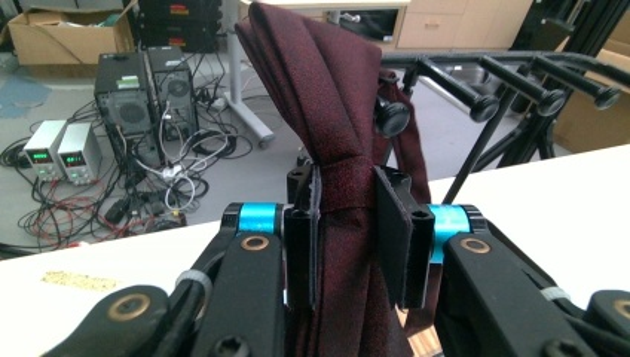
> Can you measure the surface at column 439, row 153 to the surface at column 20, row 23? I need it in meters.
2.38
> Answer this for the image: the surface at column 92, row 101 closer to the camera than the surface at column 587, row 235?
no
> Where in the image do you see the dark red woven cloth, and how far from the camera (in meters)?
column 335, row 134, 0.11 m
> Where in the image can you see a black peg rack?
column 513, row 78
